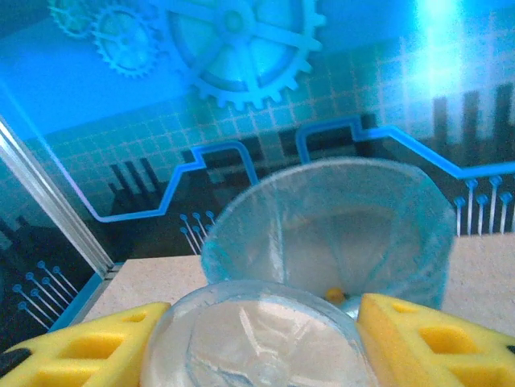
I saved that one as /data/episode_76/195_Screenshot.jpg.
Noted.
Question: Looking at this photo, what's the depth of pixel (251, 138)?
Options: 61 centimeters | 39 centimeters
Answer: 61 centimeters

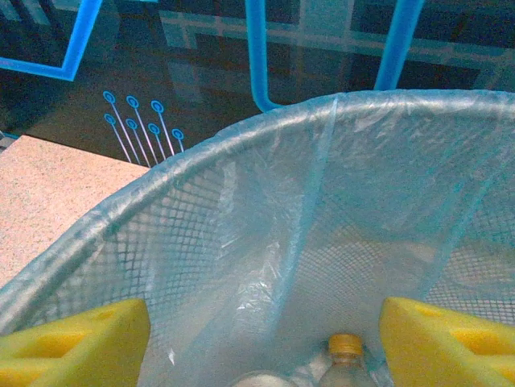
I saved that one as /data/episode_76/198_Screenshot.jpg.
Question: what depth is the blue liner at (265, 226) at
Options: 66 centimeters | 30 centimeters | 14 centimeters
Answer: 14 centimeters

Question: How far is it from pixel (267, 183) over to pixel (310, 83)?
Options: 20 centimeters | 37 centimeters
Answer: 20 centimeters

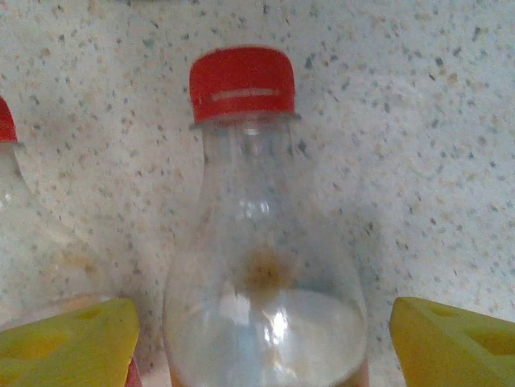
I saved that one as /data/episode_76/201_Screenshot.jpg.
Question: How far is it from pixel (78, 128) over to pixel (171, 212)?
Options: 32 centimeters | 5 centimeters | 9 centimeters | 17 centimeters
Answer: 5 centimeters

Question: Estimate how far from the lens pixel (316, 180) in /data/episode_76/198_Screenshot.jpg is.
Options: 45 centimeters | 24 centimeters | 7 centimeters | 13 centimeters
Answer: 13 centimeters

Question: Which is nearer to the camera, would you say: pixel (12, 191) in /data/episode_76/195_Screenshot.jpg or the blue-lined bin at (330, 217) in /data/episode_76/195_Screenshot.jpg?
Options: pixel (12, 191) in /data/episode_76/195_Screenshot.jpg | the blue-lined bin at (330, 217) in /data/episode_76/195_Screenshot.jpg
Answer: the blue-lined bin at (330, 217) in /data/episode_76/195_Screenshot.jpg

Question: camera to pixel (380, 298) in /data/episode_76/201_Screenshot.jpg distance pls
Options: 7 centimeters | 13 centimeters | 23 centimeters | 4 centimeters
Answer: 13 centimeters

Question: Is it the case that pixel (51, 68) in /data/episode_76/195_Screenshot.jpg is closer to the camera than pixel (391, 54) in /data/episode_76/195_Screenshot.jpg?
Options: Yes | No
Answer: No

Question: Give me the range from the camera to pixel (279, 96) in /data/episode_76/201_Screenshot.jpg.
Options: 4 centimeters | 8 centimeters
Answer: 8 centimeters

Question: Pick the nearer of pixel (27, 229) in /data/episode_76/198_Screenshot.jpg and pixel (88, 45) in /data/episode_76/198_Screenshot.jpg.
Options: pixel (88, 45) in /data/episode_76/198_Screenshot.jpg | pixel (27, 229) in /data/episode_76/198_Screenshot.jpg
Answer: pixel (88, 45) in /data/episode_76/198_Screenshot.jpg

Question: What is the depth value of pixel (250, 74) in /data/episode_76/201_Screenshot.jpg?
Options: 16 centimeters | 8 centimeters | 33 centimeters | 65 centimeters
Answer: 8 centimeters

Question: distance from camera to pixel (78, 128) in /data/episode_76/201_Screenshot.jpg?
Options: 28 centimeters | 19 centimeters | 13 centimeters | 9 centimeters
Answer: 13 centimeters

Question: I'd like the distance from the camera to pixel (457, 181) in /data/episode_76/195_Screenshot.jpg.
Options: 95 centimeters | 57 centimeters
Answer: 57 centimeters

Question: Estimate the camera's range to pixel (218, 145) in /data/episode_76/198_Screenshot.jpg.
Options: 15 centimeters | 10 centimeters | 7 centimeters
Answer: 10 centimeters

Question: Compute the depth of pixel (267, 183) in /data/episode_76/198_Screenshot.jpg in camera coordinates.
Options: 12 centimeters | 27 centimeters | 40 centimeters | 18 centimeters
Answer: 12 centimeters

